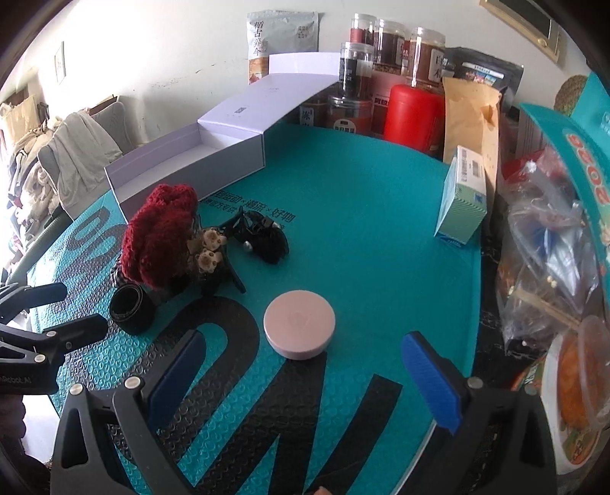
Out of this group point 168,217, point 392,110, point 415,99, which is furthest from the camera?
point 392,110

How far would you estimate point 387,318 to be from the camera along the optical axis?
0.598 feet

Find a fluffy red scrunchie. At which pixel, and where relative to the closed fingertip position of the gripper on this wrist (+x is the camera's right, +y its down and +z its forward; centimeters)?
[159, 239], offset (-9.9, -5.3, 0.9)

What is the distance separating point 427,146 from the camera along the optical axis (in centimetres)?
30.7

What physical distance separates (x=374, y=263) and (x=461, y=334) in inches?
4.32

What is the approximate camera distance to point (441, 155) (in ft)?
1.03

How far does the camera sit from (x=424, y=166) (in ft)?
1.02

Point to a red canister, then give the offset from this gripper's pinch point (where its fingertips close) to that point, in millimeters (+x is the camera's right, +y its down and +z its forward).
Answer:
[412, 114], offset (167, -264, 148)

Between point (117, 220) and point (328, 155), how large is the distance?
1.180ft

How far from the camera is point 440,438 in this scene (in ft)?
0.36

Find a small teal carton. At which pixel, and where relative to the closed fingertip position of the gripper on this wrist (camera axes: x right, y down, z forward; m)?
[463,194], offset (0.162, -0.106, 0.060)

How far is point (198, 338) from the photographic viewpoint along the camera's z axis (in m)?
0.10

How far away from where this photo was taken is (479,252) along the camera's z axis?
0.22 m

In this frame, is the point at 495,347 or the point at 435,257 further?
the point at 435,257

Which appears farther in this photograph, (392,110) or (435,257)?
(392,110)

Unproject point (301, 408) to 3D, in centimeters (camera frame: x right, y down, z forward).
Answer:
(-0.1, 9.9, 13.6)

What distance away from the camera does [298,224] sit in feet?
0.84

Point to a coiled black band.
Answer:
[131,308]

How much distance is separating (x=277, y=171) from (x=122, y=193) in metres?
0.30

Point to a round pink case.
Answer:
(299, 324)

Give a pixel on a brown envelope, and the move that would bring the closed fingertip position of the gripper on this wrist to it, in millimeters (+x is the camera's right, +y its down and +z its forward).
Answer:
(469, 125), offset (238, -234, 100)

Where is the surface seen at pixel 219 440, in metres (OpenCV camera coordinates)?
(-0.056, 0.120, 0.116)

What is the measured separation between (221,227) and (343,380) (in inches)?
7.08
